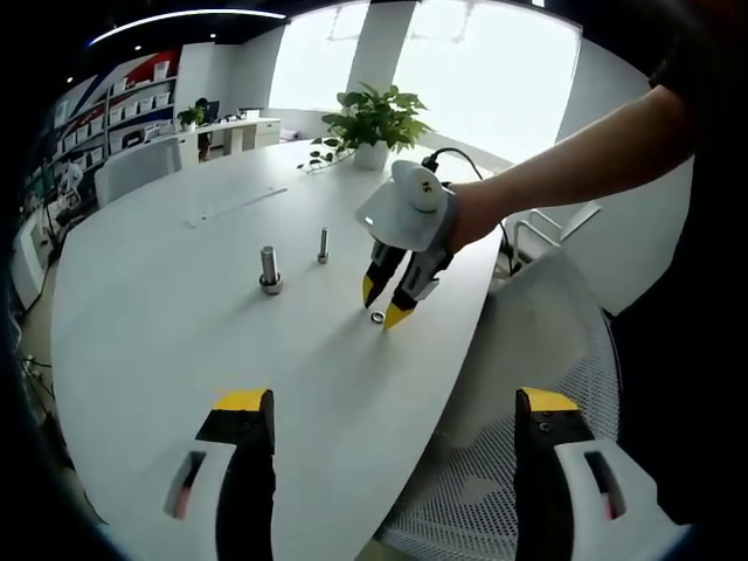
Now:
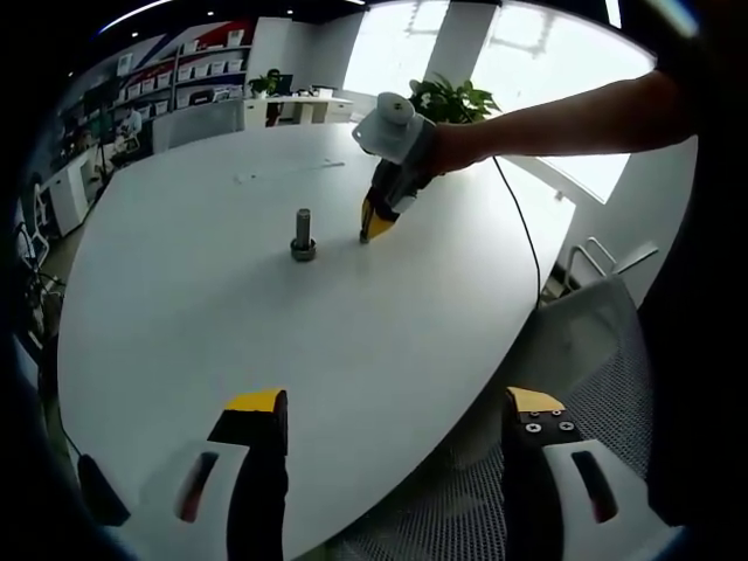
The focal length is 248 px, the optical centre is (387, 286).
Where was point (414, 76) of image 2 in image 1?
[339, 88]
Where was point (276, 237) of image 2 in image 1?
[241, 274]
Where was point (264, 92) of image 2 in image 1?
[194, 124]
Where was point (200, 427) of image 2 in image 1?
hidden
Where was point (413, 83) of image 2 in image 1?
[340, 96]
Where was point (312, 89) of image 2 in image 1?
[239, 112]
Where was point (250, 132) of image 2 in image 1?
[190, 171]
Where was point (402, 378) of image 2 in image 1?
[388, 378]
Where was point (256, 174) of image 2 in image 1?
[205, 215]
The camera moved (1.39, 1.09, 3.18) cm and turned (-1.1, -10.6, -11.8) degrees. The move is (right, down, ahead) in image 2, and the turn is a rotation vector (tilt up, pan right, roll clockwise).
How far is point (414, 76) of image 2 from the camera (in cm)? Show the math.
Same point in image 1: (339, 88)
Lens distortion: too large to triangulate
Depth ~ 254.5 cm
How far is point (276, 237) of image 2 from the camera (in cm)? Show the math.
Same point in image 1: (241, 274)
Lens distortion: too large to triangulate
Depth ~ 33.5 cm
